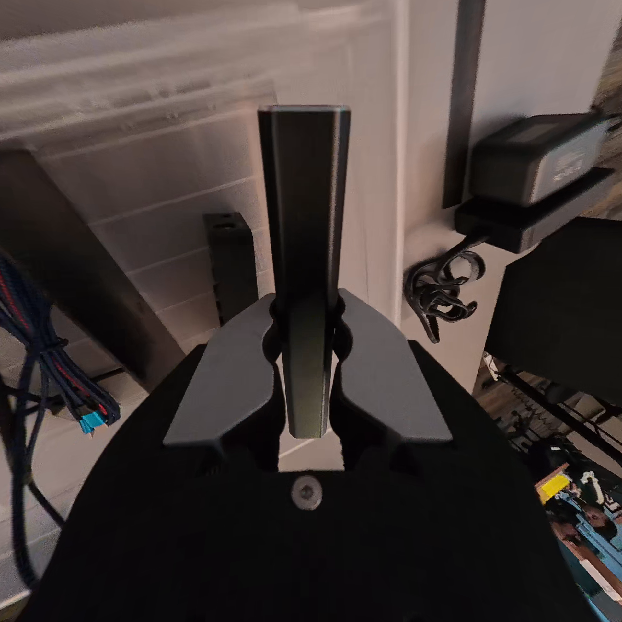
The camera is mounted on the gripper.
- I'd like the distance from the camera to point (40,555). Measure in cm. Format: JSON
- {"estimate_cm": 25.1}
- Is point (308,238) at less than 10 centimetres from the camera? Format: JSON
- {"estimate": true}
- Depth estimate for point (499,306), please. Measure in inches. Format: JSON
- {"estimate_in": 24.1}
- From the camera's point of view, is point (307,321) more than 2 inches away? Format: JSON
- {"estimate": true}
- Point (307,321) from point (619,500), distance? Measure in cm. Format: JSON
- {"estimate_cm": 484.9}
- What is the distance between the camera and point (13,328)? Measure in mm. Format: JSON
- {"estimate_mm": 151}
